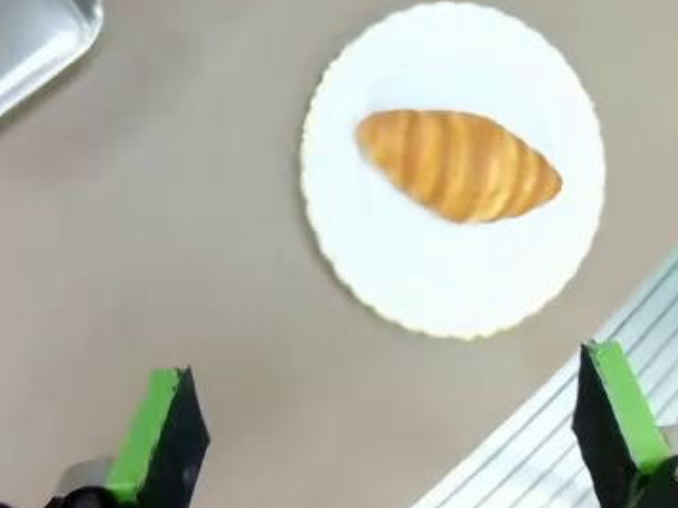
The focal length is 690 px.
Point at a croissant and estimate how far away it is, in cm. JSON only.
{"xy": [453, 159], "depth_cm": 42.2}
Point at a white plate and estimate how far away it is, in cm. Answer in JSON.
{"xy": [440, 277], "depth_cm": 44.6}
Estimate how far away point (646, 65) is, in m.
0.52
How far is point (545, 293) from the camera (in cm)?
46.0
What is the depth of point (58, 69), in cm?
35.9
